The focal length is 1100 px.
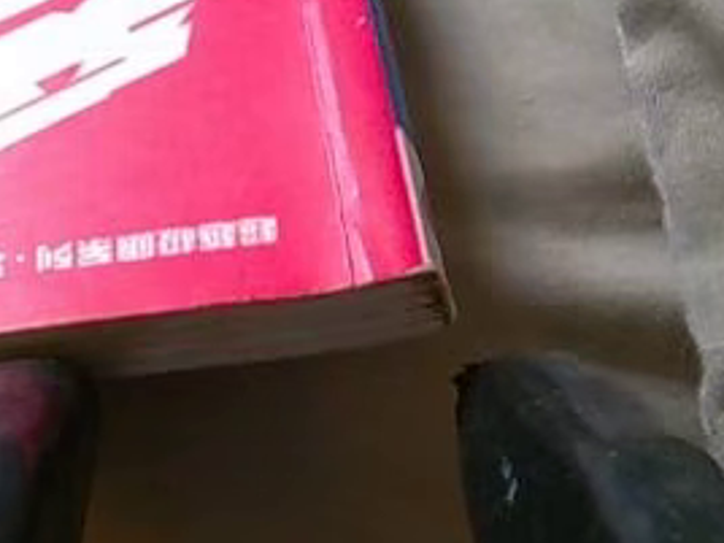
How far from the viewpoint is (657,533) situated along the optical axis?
0.243 ft

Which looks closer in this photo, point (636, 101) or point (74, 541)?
point (74, 541)

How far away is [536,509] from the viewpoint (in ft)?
0.290

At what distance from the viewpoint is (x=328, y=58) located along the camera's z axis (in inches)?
4.55

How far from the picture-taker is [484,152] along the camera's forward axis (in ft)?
0.406

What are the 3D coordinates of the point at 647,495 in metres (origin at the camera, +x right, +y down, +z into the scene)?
(0.020, 0.016, 0.079)

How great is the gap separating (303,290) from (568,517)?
0.103ft

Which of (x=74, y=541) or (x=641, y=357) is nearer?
(x=74, y=541)

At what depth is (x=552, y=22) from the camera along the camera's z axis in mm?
131

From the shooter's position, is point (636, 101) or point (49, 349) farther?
point (636, 101)

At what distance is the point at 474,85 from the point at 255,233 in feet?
0.128

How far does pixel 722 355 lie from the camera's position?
11.1 centimetres

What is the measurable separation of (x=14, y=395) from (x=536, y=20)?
3.06 inches

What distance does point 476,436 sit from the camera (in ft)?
0.336

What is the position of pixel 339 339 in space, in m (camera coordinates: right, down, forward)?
(-0.003, 0.007, 0.105)

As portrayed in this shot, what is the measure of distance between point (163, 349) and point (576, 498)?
41 mm

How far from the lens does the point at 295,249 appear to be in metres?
0.100

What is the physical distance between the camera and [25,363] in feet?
0.307

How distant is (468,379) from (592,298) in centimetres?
2.0

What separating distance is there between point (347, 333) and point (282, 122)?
0.022 metres

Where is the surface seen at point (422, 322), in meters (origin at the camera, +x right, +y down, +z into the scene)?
(0.006, 0.005, 0.109)
